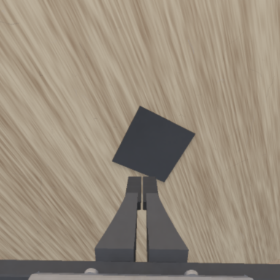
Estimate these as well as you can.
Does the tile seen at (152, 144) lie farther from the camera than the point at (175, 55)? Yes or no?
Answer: Yes
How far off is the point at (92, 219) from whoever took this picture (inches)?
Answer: 10.4in
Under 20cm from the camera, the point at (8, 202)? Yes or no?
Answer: No
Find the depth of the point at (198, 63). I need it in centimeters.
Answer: 19.5cm
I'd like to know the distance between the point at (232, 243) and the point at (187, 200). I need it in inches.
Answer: 5.5in
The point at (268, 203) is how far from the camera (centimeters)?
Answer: 28.2cm
